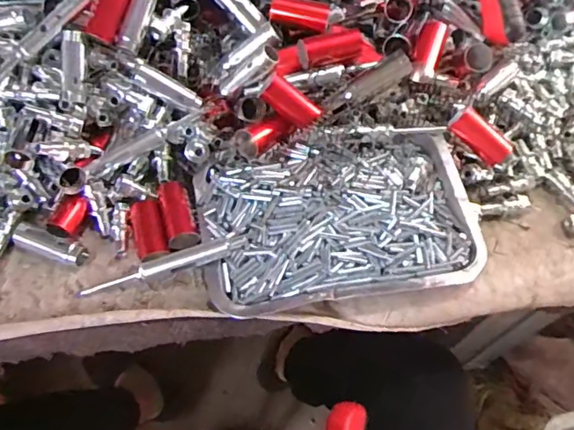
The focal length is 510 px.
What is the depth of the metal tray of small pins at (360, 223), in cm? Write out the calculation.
Edge pixels: (202, 237), (467, 196)
Actual size ≈ 25.3 cm
Size in the image = √((467 − 202)² + (237 − 196)²) = 268 px
Depth = focal length × actual size / size in the image = 510 × 25.3 / 268 = 48.1 cm
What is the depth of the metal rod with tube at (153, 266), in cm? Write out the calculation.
Edge pixels: (78, 294), (247, 240)
Actual size ≈ 16.2 cm
Size in the image = √((247 − 78)² + (294 − 240)²) = 177 px
Depth = focal length × actual size / size in the image = 510 × 16.2 / 177 = 46.7 cm
